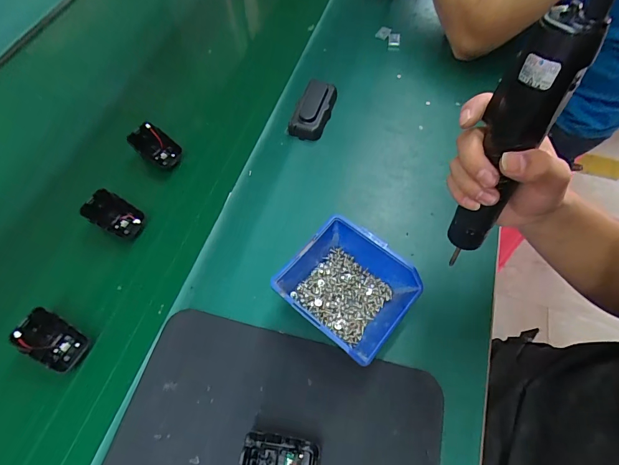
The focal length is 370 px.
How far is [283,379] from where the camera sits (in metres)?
0.378

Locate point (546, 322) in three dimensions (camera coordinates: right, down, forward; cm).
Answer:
(73.5, 27.9, 115.1)

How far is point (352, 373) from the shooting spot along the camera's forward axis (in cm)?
38.1

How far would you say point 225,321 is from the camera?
0.408m

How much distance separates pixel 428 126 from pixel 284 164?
22.2cm

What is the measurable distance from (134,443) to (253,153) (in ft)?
1.165

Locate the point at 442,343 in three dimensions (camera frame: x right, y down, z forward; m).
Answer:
(0.150, 0.124, 0.417)

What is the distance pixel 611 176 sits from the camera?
1.387 metres

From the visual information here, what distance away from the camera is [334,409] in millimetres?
364

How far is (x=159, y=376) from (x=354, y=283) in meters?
0.226

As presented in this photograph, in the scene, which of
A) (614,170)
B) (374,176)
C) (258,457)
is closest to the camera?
(258,457)

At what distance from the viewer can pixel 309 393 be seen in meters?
0.371

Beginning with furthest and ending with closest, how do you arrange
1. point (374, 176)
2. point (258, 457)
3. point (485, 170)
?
point (374, 176)
point (258, 457)
point (485, 170)

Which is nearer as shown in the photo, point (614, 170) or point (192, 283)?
point (192, 283)

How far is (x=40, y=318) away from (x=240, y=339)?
21.1cm

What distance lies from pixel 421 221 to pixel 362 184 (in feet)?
0.300

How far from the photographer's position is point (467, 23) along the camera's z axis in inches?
22.46

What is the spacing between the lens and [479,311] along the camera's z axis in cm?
42.4

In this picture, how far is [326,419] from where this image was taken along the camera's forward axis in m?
0.360

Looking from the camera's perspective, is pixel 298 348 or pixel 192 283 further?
pixel 192 283

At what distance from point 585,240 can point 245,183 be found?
0.386 meters

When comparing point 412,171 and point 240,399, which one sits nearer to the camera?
point 240,399

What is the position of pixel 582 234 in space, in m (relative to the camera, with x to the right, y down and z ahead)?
(0.249, 0.002, 0.338)
